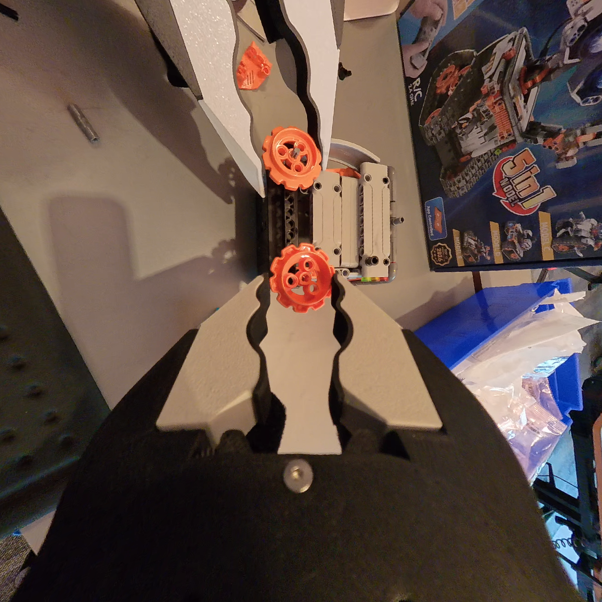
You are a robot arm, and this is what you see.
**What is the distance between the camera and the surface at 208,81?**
12.6 centimeters

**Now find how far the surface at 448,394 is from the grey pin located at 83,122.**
28.1 centimeters

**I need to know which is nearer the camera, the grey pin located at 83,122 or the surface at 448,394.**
the surface at 448,394

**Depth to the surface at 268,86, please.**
24.9 centimeters

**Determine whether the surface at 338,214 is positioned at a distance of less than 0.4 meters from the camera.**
yep

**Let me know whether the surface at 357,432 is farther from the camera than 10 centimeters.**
nope

